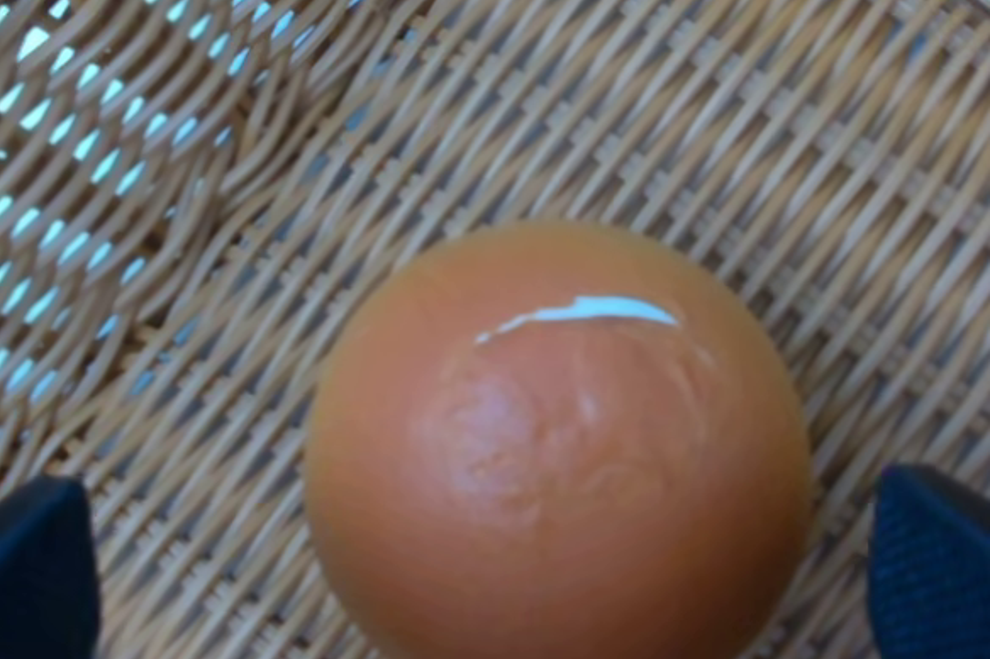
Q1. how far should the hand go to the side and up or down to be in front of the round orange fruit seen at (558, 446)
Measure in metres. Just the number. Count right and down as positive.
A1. (0.008, -0.013)

